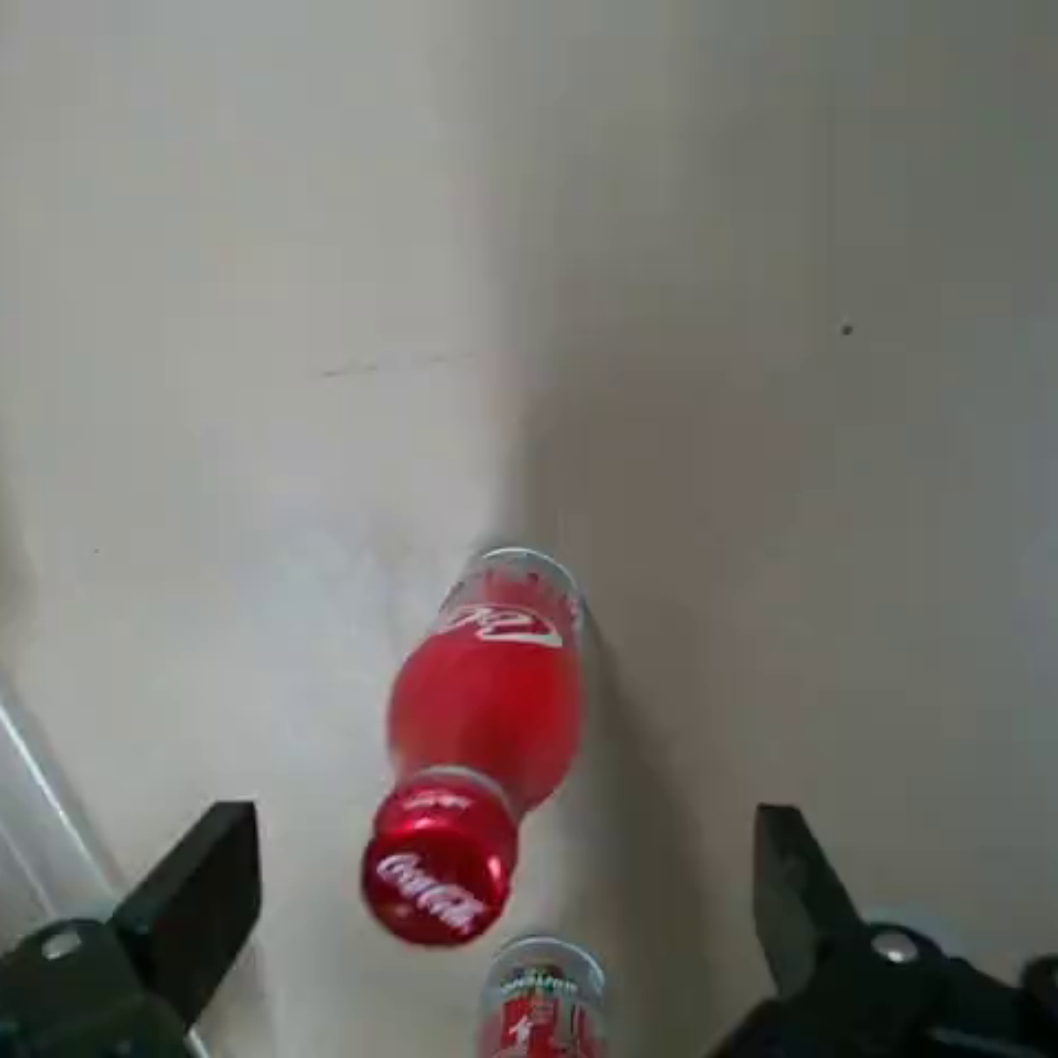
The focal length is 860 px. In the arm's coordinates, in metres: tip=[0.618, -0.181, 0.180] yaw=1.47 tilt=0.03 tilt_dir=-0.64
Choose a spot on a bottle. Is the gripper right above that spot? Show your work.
Bottle: at (488, 695)
Going straight down, the gripper lands at: (515, 796)
Gap right in the image: about -0.011 m
Gap up in the image: about 0.006 m
Image right, in the arm's axes = (cos(yaw), sin(yaw)) = (cos(1.47), sin(1.47)) = (0.101, 0.995)
Image up, in the arm's axes = (-sin(yaw), cos(yaw)) = (-0.995, 0.101)
Move = gap right * image right + gap up * image up = -0.011 * (0.101, 0.995) + 0.006 * (-0.995, 0.101) = (-0.007, -0.010) m
Target = tip + move = (0.618, -0.181) + (-0.007, -0.010) = (0.611, -0.191) m
Length of the move = sqrt((-0.007)^2 + (-0.010)^2) = 0.012 m
Lined up (within 0.02 m)? 0.012 < 0.02, so yes
